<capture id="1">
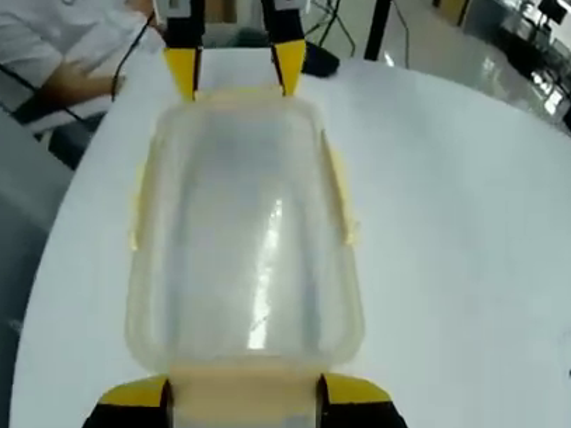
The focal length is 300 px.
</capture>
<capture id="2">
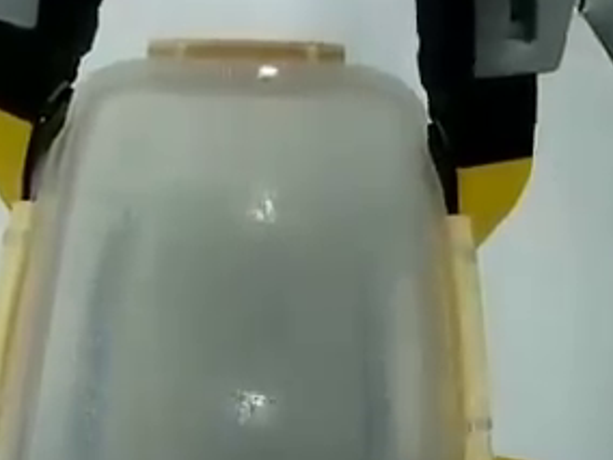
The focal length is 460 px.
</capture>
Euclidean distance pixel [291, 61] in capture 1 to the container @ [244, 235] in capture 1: 0.123 meters
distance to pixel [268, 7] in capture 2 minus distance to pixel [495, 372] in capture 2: 0.087 meters
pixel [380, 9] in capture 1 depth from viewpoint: 0.552 meters
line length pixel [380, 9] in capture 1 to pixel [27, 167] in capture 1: 0.736 meters
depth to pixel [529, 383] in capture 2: 0.166 meters
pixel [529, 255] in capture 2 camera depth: 0.193 meters
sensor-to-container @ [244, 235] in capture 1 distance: 0.198 meters
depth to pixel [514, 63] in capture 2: 0.085 meters
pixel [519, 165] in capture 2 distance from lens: 0.103 meters
